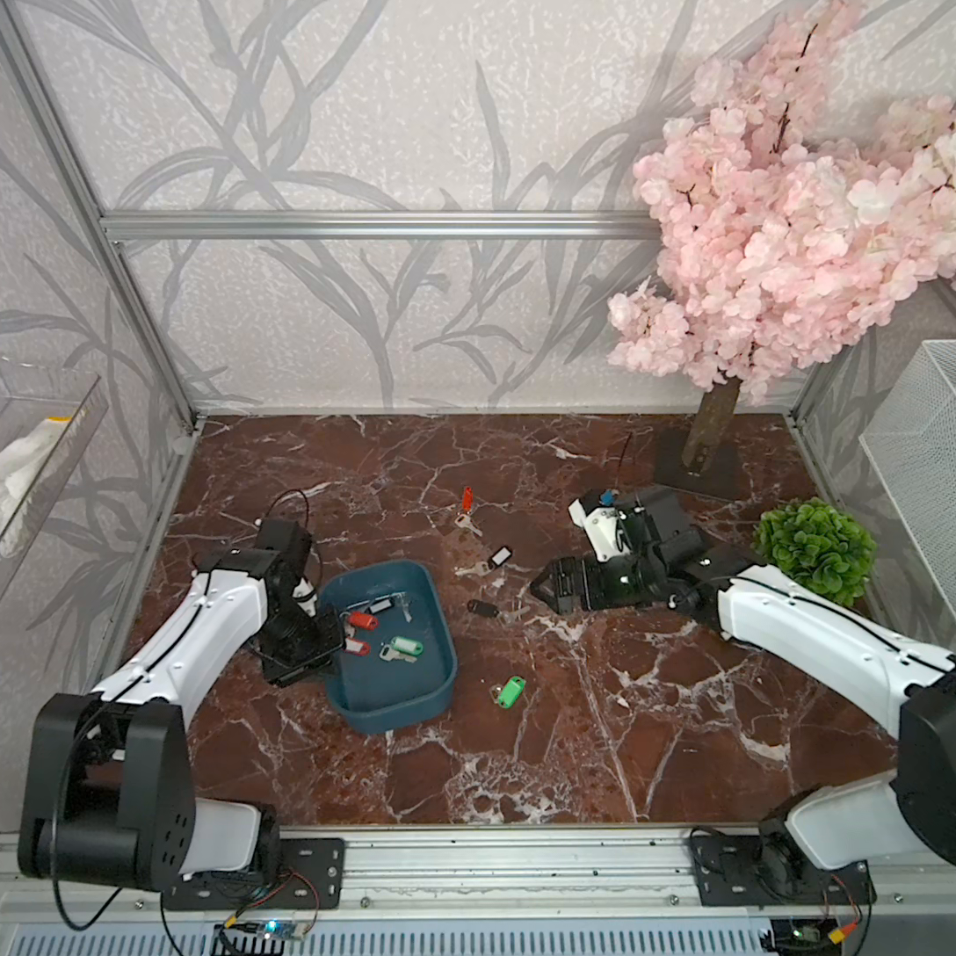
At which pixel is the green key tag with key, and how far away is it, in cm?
(508, 696), 88.8 cm
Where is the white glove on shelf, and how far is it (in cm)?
(5, 489), 64.4 cm
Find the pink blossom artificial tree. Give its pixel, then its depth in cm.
(788, 217), 62.9 cm
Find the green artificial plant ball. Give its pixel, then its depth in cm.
(816, 542), 87.7 cm
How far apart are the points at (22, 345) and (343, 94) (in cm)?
52.7
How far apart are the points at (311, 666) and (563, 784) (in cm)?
35.4
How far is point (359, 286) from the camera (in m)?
1.065
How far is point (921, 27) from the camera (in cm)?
79.2
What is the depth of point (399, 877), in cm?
75.8
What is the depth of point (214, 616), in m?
0.550
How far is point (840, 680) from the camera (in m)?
0.512
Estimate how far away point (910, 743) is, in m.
0.445
